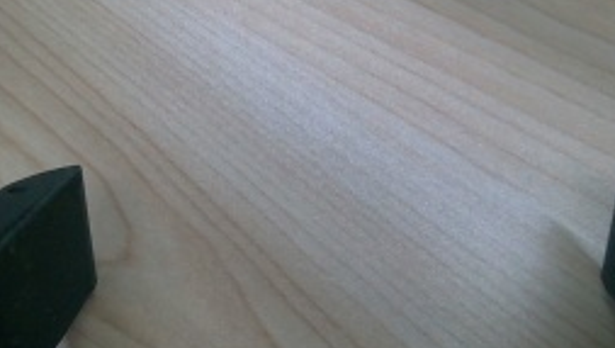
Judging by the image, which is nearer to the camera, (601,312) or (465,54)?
(601,312)

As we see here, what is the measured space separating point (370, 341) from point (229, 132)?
0.146 ft

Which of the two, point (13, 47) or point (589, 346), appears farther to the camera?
point (13, 47)

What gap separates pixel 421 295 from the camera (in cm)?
8.8

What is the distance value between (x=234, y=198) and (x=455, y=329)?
0.04 m

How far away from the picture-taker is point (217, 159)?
97mm

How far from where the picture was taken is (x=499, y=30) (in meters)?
0.11

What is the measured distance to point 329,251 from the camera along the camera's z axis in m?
0.09

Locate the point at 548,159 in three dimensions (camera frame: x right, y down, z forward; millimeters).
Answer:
(44, -3, 98)

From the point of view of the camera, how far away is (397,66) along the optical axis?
0.11m

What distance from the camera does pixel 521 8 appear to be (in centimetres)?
11.3

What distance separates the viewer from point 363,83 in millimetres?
104

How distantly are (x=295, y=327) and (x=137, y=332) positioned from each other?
0.98 inches

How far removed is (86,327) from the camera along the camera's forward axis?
0.08m

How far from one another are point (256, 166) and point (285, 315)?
0.03 meters

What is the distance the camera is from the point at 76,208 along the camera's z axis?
73 millimetres

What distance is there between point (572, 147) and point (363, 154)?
3.9 centimetres

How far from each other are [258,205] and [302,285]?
0.02 metres

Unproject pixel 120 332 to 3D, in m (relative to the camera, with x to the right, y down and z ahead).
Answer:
(-0.030, 0.025, 0.084)

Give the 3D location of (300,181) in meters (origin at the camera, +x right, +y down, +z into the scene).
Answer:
(-0.001, 0.001, 0.096)
